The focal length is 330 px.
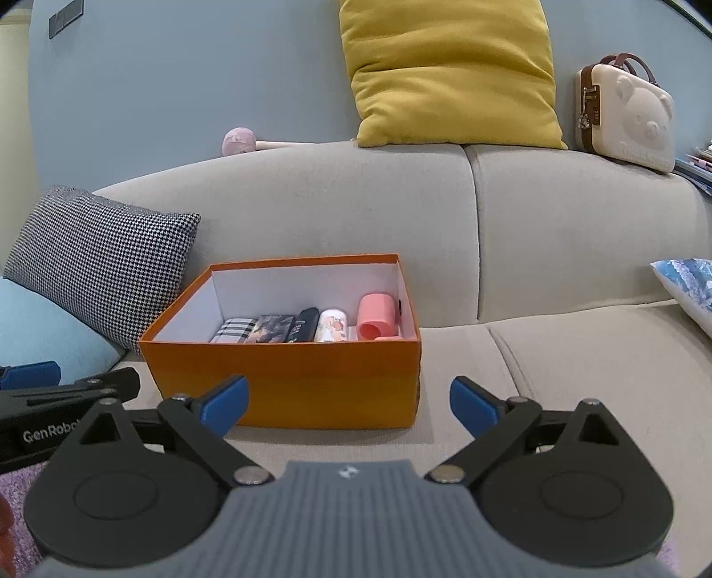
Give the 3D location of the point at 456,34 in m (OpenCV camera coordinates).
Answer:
(0.187, -0.471, 0.420)

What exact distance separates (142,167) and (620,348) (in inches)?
41.56

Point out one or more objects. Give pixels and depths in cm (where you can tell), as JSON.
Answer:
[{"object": "pink cup", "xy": [378, 316], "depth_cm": 43.4}, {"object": "bear-face case", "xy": [623, 120]}, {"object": "yellow pillow", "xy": [449, 71], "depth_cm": 45.6}, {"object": "plaid case", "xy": [235, 330], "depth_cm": 47.8}, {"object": "blue patterned cushion", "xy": [689, 284]}, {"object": "pink toy", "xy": [240, 142], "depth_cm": 60.2}]

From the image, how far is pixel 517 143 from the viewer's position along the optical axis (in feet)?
1.660

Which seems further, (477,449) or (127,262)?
(127,262)

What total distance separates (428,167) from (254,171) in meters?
0.285

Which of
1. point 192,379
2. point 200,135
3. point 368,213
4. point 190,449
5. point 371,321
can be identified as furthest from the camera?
point 200,135

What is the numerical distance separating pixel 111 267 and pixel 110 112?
1.732 feet

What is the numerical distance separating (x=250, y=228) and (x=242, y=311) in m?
0.136

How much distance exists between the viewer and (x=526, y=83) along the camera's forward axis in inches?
17.76

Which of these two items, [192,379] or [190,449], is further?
[192,379]

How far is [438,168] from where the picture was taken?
49.4cm

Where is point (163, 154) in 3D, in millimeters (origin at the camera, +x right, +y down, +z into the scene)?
(-447, -353, 649)

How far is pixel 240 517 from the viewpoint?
0.042m

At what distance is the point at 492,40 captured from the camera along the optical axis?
0.413 metres

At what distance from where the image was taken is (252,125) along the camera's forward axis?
61.7 centimetres

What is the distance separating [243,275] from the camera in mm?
481

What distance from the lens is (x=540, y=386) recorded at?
0.351 metres
